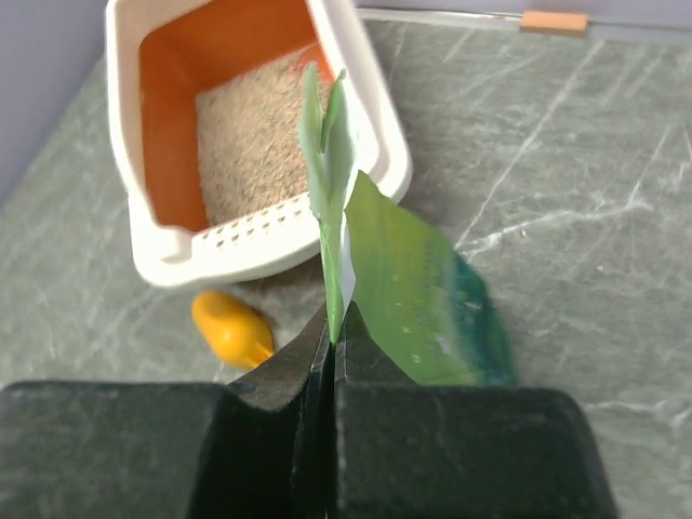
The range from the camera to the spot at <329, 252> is 12 cm.
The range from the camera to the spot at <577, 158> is 44 cm.
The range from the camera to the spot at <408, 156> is 37 cm.
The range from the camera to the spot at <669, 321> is 37 cm.
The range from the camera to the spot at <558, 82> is 48 cm.
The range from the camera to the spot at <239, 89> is 60 cm.
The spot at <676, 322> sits 37 cm from the camera.
